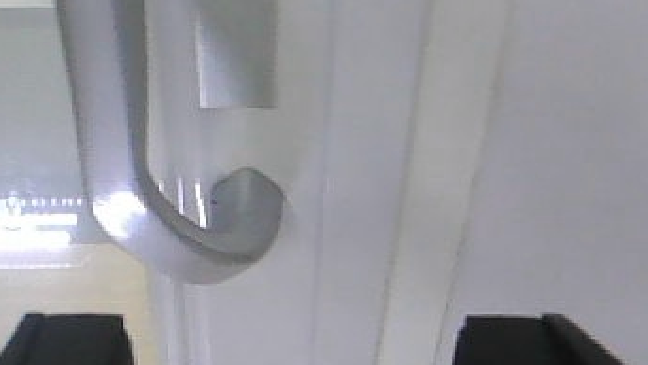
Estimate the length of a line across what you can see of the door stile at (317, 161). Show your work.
Real size ≈ 7.4 cm
Endpoints: (216, 143), (404, 177)
Size in pixels = √((404 − 216)² + (177 − 143)²) = 191 px
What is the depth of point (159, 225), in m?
0.283
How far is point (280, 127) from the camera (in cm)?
33.4
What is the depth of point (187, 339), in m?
0.421
